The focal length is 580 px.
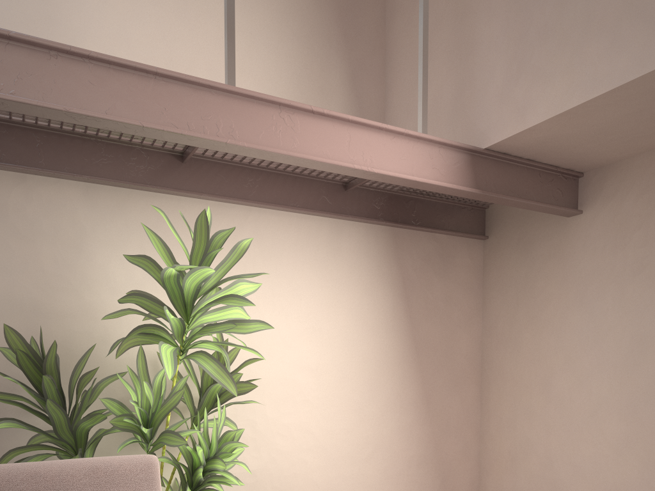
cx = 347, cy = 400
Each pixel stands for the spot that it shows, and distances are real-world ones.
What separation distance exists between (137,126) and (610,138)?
197 cm

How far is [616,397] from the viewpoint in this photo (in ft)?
9.42

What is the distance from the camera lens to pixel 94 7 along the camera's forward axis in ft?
8.48

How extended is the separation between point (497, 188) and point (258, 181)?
45.9 inches

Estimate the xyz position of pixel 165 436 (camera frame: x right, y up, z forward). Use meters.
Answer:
(-0.64, -0.13, 2.04)

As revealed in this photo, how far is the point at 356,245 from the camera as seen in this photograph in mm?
3200

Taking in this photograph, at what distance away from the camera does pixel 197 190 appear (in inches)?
108

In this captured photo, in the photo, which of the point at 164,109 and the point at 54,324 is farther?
the point at 54,324

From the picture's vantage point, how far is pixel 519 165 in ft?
9.23

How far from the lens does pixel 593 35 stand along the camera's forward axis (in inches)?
84.7

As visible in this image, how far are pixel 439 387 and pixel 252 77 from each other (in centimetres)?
197

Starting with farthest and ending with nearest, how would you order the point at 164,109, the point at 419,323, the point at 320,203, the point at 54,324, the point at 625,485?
the point at 419,323 → the point at 320,203 → the point at 625,485 → the point at 54,324 → the point at 164,109

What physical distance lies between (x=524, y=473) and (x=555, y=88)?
6.60ft

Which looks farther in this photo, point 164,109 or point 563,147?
point 563,147

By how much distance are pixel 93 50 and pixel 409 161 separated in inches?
59.2

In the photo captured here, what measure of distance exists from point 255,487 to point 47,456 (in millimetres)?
1092

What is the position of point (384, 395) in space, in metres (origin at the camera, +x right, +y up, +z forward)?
(0.21, 0.03, 3.34)

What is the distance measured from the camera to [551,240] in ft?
10.5

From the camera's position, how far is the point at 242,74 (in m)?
2.93

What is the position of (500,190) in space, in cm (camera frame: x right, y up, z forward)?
(73, 100, 276)

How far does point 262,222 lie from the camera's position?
2925 millimetres

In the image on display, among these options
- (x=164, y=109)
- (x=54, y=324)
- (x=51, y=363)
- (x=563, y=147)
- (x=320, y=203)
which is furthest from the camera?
(x=320, y=203)

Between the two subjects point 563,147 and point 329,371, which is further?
point 329,371
